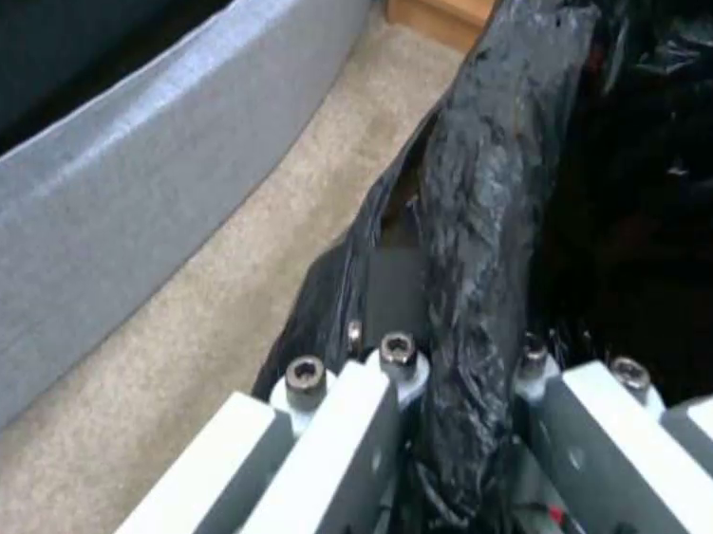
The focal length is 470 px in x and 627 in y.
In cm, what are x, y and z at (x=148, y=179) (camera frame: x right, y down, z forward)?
(-21.1, -6.7, 48.5)

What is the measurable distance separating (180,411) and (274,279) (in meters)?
0.154

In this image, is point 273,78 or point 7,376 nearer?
point 7,376

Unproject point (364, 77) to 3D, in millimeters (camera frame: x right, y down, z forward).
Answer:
(15, -242, 777)

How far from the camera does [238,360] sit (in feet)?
1.736

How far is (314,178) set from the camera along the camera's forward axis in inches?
26.15

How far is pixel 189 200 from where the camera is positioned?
0.543m

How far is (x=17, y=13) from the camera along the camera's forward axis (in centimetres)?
36.6

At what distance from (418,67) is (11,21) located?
58.5cm

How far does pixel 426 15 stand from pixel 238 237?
1.548 ft

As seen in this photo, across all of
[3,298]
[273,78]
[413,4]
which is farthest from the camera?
[413,4]

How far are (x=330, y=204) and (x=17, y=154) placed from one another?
1.134 ft

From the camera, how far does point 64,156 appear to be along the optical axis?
41.7 cm

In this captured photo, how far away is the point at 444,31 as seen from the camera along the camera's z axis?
82.0 cm

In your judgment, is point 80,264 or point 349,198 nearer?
point 80,264

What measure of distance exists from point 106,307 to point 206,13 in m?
0.262

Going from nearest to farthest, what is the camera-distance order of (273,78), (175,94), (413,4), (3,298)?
1. (3,298)
2. (175,94)
3. (273,78)
4. (413,4)

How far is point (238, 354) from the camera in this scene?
533 mm

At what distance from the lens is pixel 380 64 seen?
0.797 meters

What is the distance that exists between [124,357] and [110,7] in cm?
27.0

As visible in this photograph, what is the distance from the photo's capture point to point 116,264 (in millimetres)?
497

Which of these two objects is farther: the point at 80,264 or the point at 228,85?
the point at 228,85

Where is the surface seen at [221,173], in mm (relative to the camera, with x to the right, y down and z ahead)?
(-161, -86, 571)
